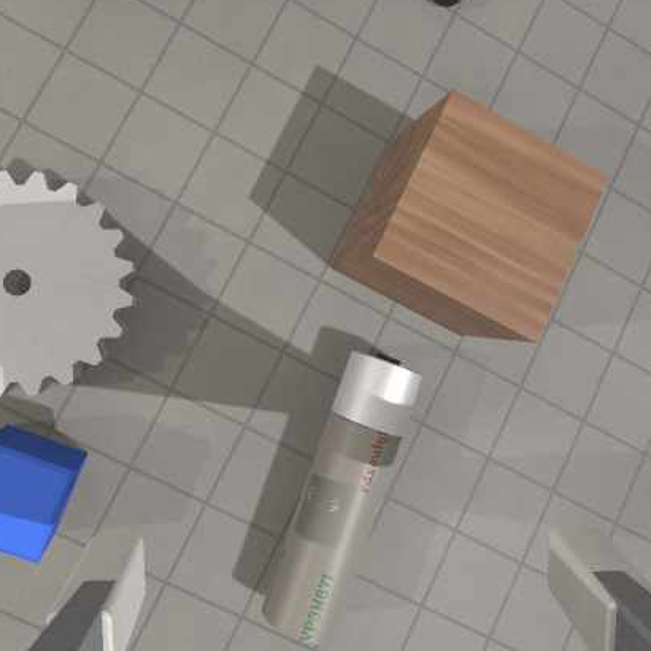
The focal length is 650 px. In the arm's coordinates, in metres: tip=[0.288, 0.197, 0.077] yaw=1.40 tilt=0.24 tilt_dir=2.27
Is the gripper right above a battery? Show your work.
Battery: at (340, 499)
Going straight down, the gripper lands at: (314, 510)
Error right in the picture ≈ 0.006 m
Error up in the picture ≈ 0.003 m
Picture right, in the arm's axes = (cos(yaw), sin(yaw)) = (cos(1.40), sin(1.40)) = (0.170, 0.985)
Picture up, in the arm's axes = (-sin(yaw), cos(yaw)) = (-0.985, 0.170)
Move = error right × picture right + error up × picture up = 0.006 × (0.170, 0.985) + 0.003 × (-0.985, 0.170) = (-0.002, 0.006) m
Target = tip + move = (0.288, 0.197) + (-0.002, 0.006) = (0.286, 0.203) m
Length of the move = √((-0.002)² + 0.006²) = 0.006 m
Lined up (within 0.02 m)? 0.006 < 0.02, so yes
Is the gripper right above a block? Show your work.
Block: at (472, 223)
Going straight down, the gripper lands at: (314, 510)
Error right in the picture ≈ 0.030 m
Error up in the picture ≈ 0.064 m
Picture right, in the arm's axes = (cos(yaw), sin(yaw)) = (cos(1.40), sin(1.40)) = (0.170, 0.985)
Picture up, in the arm's axes = (-sin(yaw), cos(yaw)) = (-0.985, 0.170)
Move = error right × picture right + error up × picture up = 0.030 × (0.170, 0.985) + 0.064 × (-0.985, 0.170) = (-0.058, 0.040) m
Target = tip + move = (0.288, 0.197) + (-0.058, 0.040) = (0.230, 0.237) m
Length of the move = √((-0.058)² + 0.040²) = 0.070 m
Lined up (within 0.02 m)? 0.070 ≥ 0.02, so no
